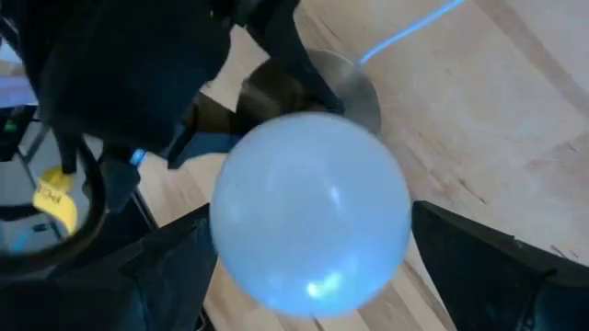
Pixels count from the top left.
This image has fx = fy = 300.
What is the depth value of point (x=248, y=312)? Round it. 34 centimeters
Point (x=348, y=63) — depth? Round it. 20 centimeters
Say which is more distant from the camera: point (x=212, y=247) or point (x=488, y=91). point (x=488, y=91)
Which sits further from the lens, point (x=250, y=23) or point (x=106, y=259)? point (x=250, y=23)
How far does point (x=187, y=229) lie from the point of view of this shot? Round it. 8 centimeters
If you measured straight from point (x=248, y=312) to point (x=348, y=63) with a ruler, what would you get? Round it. 29 centimeters
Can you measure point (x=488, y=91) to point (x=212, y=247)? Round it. 21 centimeters
